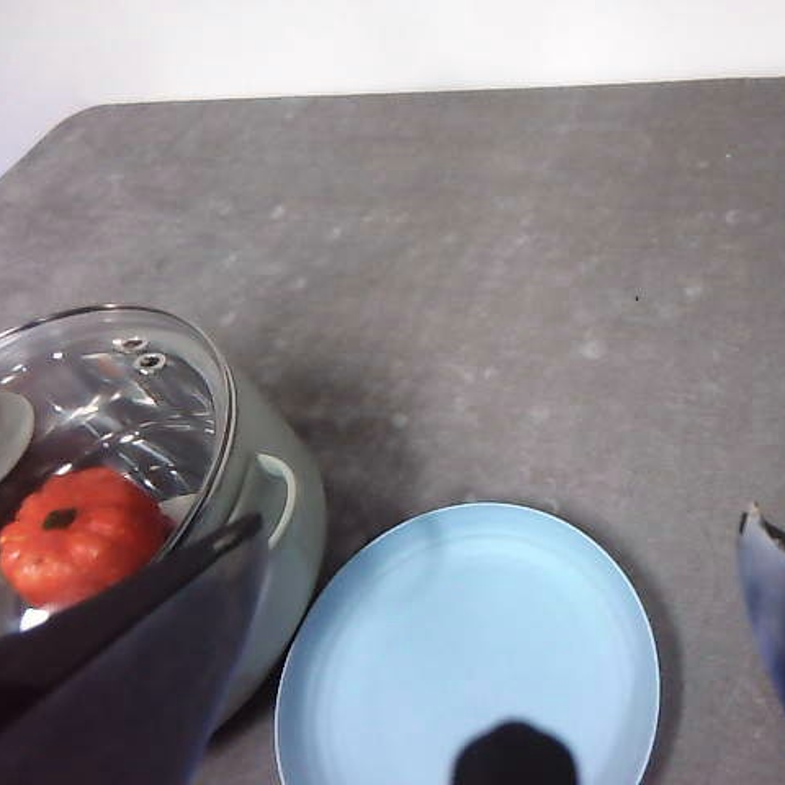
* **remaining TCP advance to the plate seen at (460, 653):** 21.0 cm
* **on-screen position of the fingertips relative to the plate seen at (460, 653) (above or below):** Above
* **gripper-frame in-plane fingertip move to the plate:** Left: 2.3 cm, then down: 20.9 cm
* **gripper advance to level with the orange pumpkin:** 21.4 cm
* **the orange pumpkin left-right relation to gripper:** Left
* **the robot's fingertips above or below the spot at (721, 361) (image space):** Below
